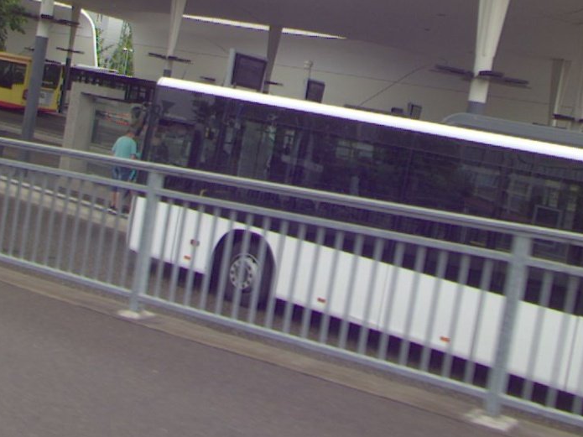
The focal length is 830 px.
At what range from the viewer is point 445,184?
40.4ft

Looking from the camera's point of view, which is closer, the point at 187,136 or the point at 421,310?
the point at 421,310

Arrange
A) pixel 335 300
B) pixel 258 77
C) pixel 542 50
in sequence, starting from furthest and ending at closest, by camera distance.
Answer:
1. pixel 542 50
2. pixel 258 77
3. pixel 335 300

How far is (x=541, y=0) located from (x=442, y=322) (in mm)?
13354

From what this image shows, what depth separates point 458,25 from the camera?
94.0ft

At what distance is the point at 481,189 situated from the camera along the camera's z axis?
12098mm

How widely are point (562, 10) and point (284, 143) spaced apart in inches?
446

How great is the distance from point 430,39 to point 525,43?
198 inches

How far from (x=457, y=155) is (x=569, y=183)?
1459mm

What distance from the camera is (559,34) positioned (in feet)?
87.4

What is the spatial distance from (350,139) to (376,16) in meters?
19.7

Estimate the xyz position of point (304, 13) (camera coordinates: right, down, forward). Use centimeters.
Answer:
(56, -797, 3278)

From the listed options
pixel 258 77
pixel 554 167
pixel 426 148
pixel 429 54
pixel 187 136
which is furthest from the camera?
pixel 429 54

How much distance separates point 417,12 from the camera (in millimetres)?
27204

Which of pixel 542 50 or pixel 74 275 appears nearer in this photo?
pixel 74 275

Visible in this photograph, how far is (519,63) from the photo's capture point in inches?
1481

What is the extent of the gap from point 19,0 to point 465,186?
48987mm

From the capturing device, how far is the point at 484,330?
1046 centimetres

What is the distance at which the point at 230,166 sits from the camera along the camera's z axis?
13359 millimetres

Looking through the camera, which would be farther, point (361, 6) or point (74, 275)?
point (361, 6)

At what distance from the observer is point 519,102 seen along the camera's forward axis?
45.4 m

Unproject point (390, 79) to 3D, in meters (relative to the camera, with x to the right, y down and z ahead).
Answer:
(5.99, -8.09, 49.50)

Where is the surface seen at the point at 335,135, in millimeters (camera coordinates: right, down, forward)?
(627, -1137, 11602)
